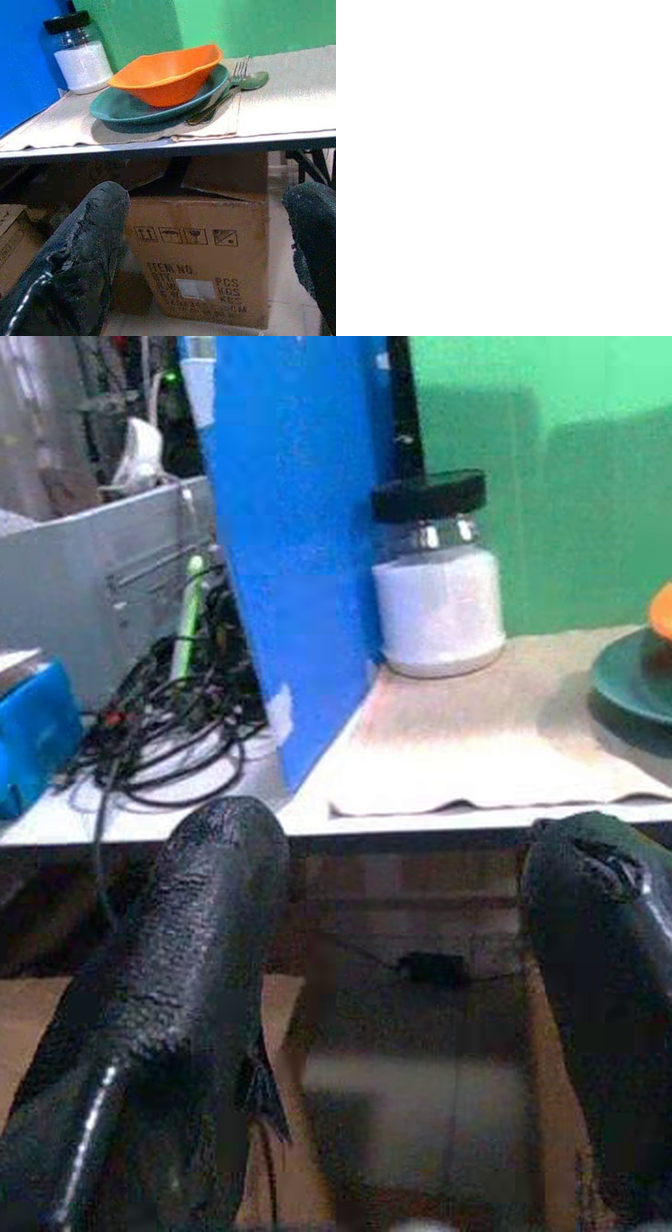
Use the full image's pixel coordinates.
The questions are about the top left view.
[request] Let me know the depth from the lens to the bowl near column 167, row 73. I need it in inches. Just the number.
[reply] 20.9
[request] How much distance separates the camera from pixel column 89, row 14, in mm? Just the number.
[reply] 640
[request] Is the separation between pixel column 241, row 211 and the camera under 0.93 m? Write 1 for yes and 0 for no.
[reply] 1
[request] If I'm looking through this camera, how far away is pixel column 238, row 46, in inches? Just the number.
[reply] 23.2
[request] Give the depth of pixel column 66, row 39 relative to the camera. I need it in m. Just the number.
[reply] 0.589
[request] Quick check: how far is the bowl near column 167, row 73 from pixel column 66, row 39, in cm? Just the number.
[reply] 23.0
